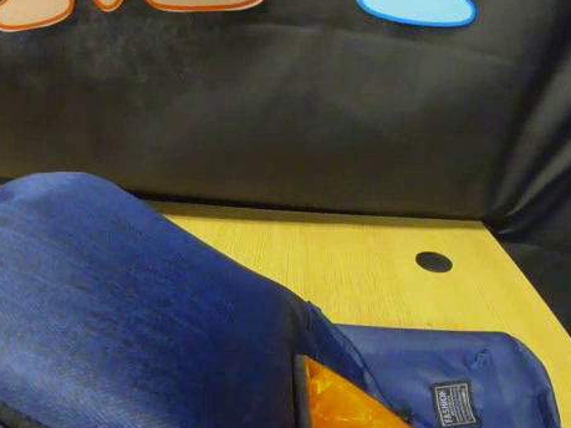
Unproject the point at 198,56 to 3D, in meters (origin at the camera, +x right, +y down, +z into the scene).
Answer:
(-0.109, -0.221, 0.458)

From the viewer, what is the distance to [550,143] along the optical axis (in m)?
0.545

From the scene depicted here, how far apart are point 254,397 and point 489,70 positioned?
1.852 ft

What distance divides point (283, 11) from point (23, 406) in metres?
0.495

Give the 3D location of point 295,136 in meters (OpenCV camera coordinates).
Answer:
(0.013, -0.116, 0.520)

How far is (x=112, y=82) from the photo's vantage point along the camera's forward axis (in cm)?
46.8

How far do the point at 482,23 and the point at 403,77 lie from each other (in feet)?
0.511

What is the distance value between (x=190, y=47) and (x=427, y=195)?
0.409 meters

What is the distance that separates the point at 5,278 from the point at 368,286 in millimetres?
390

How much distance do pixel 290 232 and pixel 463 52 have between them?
0.372 metres

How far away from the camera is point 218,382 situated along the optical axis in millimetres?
98

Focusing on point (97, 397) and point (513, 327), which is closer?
point (97, 397)

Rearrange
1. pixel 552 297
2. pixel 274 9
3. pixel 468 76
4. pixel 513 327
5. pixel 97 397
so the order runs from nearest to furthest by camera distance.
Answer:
pixel 97 397 < pixel 513 327 < pixel 274 9 < pixel 468 76 < pixel 552 297

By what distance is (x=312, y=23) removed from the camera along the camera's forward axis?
1.452 feet

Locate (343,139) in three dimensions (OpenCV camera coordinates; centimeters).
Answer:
(7.8, -11.2, 52.4)

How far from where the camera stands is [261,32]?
1.464ft

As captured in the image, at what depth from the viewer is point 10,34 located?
0.396 metres

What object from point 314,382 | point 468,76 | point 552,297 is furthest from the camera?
point 552,297

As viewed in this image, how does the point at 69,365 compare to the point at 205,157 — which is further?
the point at 205,157

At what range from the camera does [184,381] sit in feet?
0.299

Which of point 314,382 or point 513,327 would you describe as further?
point 513,327

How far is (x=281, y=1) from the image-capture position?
426 millimetres

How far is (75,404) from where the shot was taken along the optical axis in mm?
71
